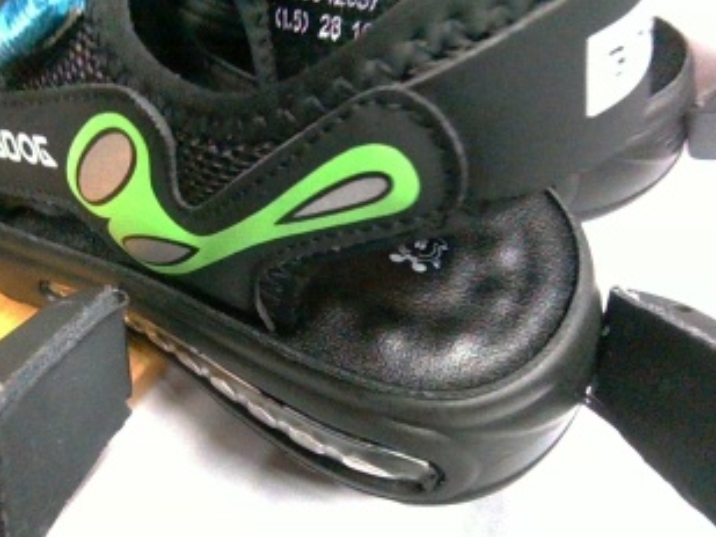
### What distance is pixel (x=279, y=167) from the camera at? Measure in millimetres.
Estimated at 74 millimetres.

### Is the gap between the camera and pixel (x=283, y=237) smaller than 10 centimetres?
yes

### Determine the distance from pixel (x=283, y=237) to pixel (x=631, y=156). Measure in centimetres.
Just about 9.1 centimetres.

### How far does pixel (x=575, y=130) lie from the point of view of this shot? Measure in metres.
The depth is 0.067 metres.

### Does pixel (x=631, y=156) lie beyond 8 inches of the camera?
no

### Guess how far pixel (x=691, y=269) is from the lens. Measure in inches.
5.9 inches from the camera.

